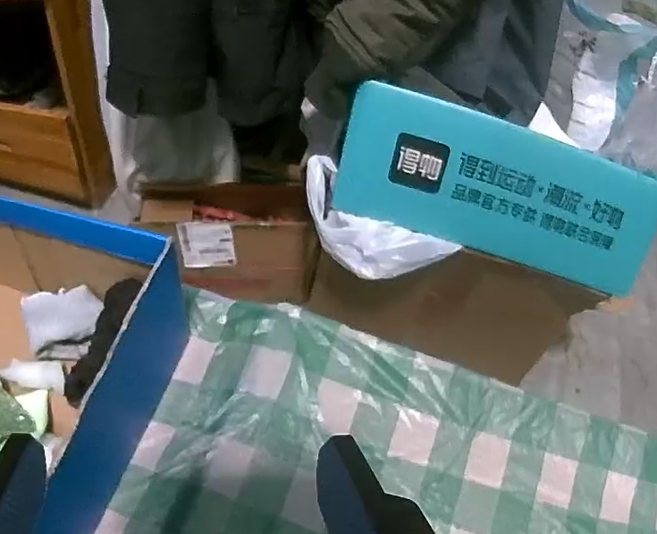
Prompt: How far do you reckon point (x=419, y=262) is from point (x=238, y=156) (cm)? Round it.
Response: 45cm

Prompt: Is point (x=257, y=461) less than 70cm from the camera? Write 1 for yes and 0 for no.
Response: 1

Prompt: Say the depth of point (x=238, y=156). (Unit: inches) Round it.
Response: 35in

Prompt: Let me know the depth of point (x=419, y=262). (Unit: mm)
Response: 555mm

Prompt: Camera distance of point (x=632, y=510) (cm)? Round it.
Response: 35cm

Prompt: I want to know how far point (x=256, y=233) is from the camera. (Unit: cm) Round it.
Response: 75cm

